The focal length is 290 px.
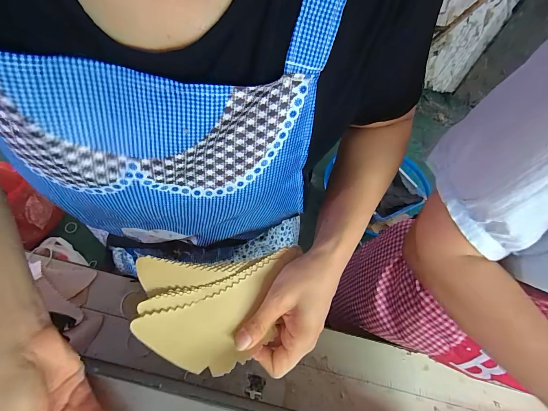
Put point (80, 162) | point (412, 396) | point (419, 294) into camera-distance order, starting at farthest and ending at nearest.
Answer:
1. point (412, 396)
2. point (419, 294)
3. point (80, 162)

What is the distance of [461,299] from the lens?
27.4 centimetres

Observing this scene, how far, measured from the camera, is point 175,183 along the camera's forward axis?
22.6 cm

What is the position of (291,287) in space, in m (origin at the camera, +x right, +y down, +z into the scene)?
(0.016, 0.077, 0.269)

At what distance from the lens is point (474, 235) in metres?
0.259

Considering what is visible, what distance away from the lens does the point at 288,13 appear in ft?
0.558

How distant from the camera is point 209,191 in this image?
236 mm

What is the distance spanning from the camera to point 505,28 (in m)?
1.509

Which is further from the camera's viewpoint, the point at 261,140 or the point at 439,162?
the point at 439,162

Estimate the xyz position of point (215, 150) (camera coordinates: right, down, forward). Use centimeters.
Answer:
(-4.4, -4.1, 21.6)

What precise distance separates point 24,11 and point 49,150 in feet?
0.242

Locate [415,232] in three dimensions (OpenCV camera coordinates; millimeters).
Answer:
(156, 30, 318)

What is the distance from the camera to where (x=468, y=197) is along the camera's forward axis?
251 mm

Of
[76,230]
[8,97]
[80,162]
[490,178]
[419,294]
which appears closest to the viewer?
[8,97]

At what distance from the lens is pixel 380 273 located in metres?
0.476

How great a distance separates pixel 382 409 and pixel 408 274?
0.768 feet

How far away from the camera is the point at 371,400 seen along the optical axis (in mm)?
472

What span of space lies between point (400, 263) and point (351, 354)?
18.9cm

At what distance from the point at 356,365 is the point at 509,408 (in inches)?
10.28

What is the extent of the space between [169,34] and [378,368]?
1.843ft

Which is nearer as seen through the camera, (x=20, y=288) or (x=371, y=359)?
(x=20, y=288)

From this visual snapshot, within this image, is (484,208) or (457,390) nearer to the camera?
(484,208)

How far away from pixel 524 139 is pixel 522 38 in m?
1.860
